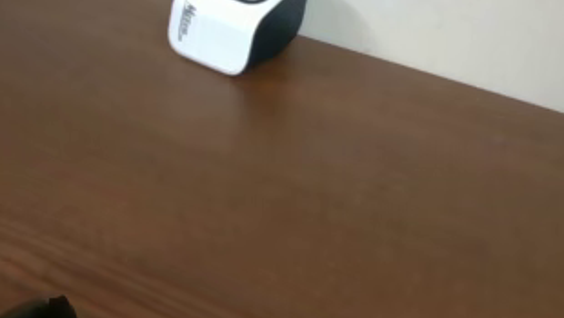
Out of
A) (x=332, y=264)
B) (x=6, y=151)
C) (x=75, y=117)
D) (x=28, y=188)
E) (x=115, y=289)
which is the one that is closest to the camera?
(x=115, y=289)

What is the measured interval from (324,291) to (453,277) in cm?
8.3

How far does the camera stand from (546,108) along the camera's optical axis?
0.577 meters

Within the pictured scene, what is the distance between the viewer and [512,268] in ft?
1.211

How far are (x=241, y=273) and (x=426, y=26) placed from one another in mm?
361

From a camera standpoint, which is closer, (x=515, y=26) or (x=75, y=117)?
(x=75, y=117)

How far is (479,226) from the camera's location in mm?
402

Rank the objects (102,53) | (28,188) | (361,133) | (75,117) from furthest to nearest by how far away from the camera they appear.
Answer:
1. (102,53)
2. (361,133)
3. (75,117)
4. (28,188)

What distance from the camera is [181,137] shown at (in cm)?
45.0

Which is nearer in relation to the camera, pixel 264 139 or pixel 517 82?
pixel 264 139

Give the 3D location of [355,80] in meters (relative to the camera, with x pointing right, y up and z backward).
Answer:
(0.073, 0.077, -0.570)

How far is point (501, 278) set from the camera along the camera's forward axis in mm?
360

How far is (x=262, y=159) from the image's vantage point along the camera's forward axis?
44.0cm

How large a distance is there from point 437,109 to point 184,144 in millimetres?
239

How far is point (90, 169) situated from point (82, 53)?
0.178 m

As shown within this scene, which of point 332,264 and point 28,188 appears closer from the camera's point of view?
point 332,264

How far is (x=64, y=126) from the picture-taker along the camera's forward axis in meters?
0.443

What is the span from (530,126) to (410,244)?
0.237 metres

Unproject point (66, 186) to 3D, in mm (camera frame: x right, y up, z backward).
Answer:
(-132, -16, -388)

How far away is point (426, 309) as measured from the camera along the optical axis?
1.087 feet

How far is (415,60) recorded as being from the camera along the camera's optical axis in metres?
0.610

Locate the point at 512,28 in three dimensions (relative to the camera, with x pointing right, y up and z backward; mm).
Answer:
(227, 129, -552)

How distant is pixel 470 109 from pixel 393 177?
6.24 inches
